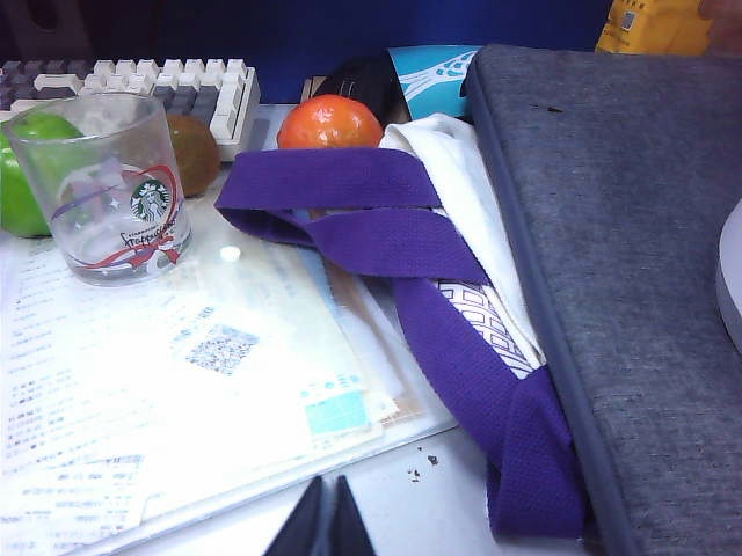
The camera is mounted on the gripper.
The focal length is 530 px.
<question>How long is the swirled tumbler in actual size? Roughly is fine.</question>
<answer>11 cm</answer>
